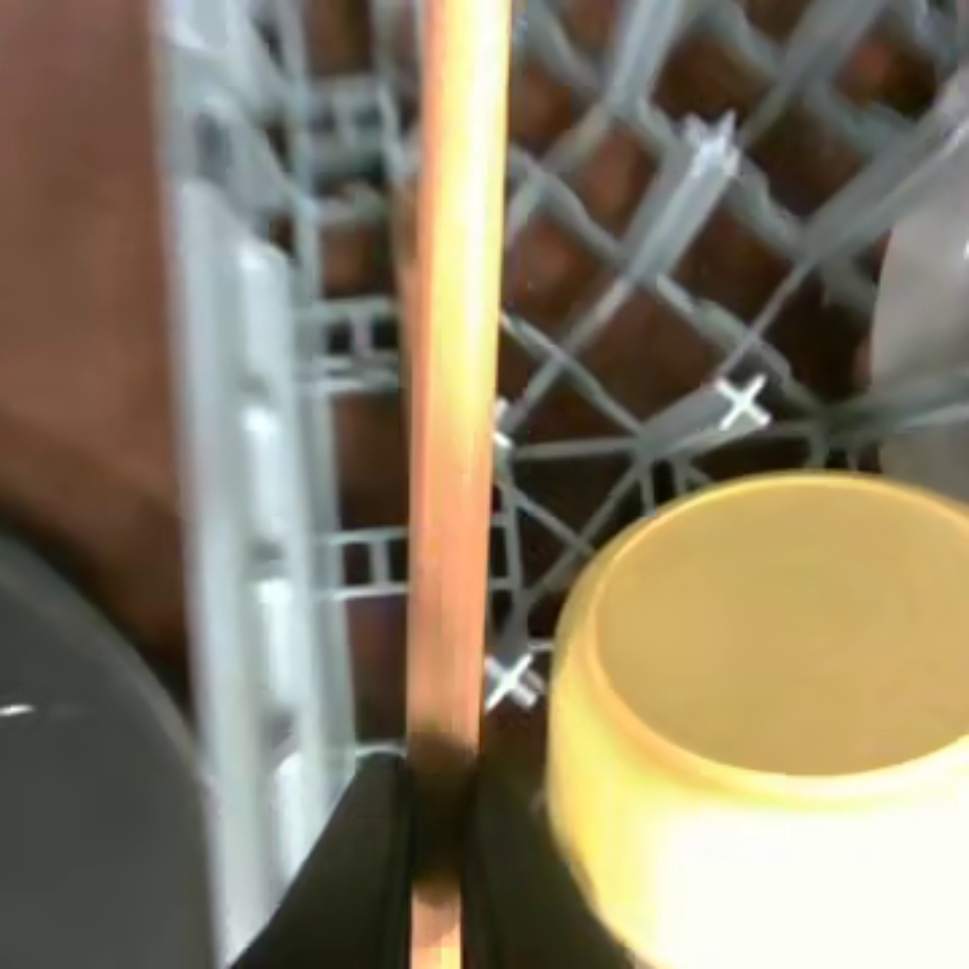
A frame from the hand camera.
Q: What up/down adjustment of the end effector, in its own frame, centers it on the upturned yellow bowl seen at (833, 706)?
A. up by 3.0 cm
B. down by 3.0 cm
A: B
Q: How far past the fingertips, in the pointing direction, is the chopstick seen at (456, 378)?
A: 0.9 cm.
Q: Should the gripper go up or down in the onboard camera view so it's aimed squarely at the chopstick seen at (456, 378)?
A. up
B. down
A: A
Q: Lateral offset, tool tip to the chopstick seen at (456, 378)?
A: Right by 0.2 cm.
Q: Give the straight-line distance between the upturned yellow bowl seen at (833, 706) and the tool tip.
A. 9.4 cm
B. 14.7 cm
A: A
